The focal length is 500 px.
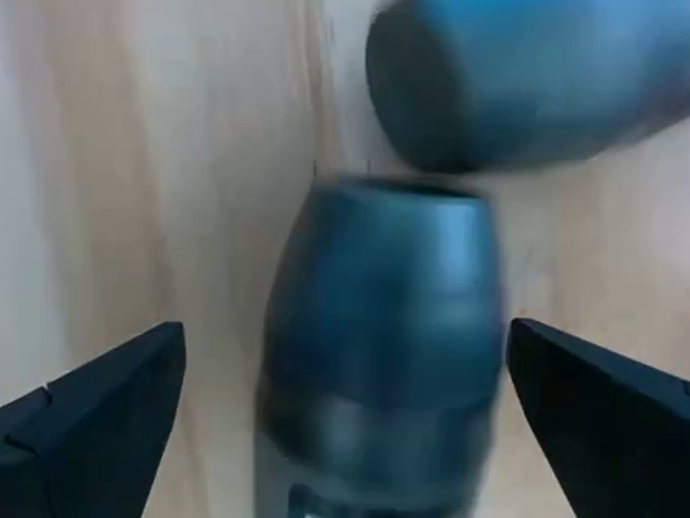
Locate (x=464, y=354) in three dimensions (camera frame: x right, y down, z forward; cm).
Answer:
(1.9, 1.5, 8.1)

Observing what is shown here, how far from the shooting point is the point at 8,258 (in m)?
0.112

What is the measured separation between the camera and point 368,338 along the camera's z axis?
0.078 metres

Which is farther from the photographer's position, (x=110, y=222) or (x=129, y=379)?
(x=110, y=222)

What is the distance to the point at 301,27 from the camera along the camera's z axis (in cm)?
11.7

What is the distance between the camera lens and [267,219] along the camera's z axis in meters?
0.117

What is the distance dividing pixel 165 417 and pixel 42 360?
0.143 feet

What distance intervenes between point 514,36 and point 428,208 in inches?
1.14

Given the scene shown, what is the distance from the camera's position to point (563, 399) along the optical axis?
9.0cm

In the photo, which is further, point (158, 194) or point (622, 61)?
point (158, 194)

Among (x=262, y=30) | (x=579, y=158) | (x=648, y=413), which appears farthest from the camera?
(x=262, y=30)

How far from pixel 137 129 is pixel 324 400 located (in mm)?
77

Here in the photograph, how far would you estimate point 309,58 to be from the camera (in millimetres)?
118

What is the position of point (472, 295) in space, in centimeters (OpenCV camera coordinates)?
(2.0, 0.6, 8.1)

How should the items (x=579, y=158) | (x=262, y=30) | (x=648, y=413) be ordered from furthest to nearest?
(x=262, y=30)
(x=579, y=158)
(x=648, y=413)

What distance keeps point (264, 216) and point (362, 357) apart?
52mm

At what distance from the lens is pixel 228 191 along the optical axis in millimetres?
117

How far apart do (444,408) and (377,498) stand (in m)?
0.018

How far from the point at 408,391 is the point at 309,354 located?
16 mm

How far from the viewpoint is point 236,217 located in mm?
117

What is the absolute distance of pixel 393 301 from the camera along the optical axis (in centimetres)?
7.7

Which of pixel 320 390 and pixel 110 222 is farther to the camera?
pixel 110 222

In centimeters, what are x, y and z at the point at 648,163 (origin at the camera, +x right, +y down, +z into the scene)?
(7.3, -2.3, 12.6)
